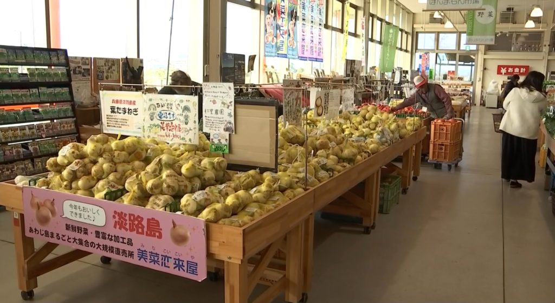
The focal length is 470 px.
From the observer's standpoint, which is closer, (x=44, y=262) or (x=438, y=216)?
(x=44, y=262)

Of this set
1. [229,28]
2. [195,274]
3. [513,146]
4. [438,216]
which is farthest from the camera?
[229,28]

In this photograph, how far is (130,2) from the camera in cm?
721

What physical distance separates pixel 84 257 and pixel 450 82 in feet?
64.5

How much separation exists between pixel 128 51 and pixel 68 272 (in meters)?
4.64

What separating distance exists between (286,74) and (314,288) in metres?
8.32

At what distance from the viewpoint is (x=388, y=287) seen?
3.18 metres

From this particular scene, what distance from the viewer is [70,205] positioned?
2529 mm

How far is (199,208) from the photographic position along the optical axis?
2285mm

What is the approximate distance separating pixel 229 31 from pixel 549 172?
612 cm

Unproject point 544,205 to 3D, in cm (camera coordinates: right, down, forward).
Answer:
(301, 61, 533)

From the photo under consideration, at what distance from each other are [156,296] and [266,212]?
1.12 m

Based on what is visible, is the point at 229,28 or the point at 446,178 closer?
the point at 446,178

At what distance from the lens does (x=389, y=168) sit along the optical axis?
5945mm

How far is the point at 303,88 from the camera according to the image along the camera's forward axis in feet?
9.78

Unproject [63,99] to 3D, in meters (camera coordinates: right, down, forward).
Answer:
(-2.62, -0.64, 5.79)

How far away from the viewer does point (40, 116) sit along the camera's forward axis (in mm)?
5555

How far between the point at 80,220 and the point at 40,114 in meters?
3.59

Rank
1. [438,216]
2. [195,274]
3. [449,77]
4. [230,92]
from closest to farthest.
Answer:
[195,274] < [230,92] < [438,216] < [449,77]

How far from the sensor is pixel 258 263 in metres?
2.61

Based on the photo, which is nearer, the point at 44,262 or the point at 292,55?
the point at 44,262

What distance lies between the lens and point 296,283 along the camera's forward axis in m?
2.79

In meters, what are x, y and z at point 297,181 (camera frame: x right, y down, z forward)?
(0.12, 0.18, 2.82)
